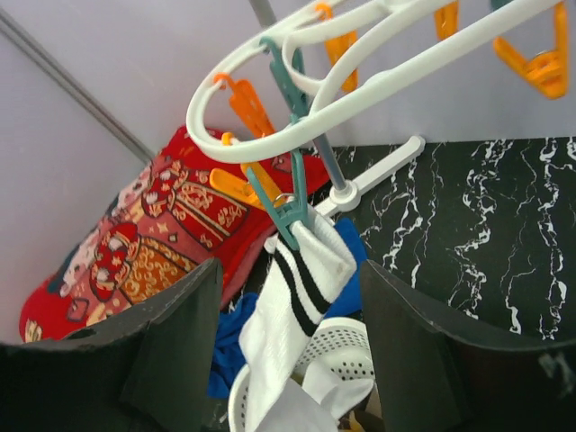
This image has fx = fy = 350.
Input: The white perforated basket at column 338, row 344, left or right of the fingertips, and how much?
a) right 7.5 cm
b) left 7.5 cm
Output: a) right 7.5 cm
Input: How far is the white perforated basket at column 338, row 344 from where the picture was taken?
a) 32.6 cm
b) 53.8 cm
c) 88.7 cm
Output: b) 53.8 cm
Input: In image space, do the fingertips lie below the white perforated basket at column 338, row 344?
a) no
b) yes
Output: a) no
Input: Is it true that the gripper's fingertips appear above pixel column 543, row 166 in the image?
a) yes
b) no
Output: b) no
